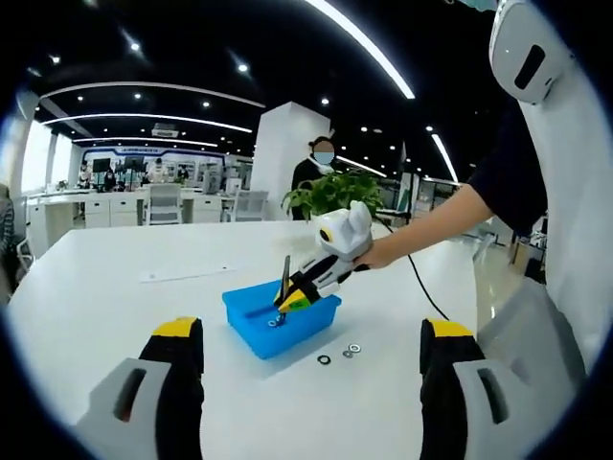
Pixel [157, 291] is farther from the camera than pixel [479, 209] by 0.080 metres.
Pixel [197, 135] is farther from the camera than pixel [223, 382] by 4.681 metres.
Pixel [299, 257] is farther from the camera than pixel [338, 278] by 0.385 metres.
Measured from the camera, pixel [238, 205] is 2.657 metres away.
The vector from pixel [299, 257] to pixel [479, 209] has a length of 0.554 metres.
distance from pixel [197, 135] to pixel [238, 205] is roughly 4.062 metres
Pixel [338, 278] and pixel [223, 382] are 0.220 metres apart.
